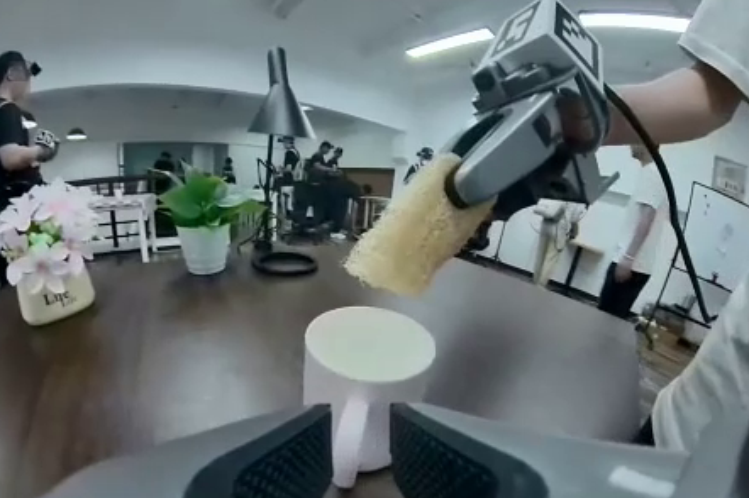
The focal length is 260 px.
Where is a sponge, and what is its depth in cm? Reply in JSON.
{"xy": [419, 232], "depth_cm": 13.8}
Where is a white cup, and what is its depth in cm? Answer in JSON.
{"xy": [366, 356], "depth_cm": 13.4}
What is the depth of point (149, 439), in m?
0.144
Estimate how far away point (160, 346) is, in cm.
24.9
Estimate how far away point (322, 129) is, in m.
4.420
